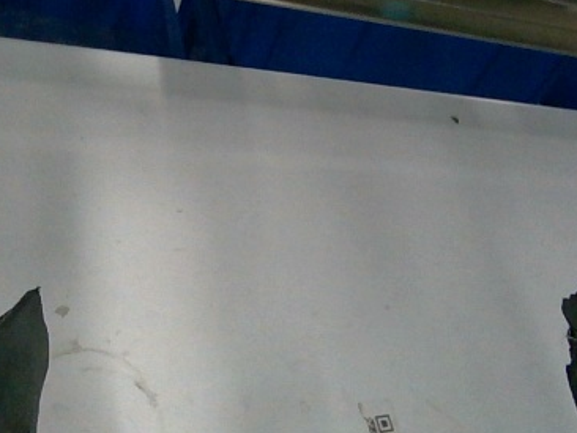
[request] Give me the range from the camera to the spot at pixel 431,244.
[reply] Roughly 38.5 centimeters
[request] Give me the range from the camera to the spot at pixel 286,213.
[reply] Roughly 35.8 centimeters
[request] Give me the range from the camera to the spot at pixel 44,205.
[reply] Roughly 30.7 centimeters
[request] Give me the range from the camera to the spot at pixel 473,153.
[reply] Roughly 44.7 centimeters
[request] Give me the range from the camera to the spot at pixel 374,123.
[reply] Roughly 42.7 centimeters
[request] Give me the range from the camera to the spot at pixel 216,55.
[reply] Roughly 72.7 centimeters
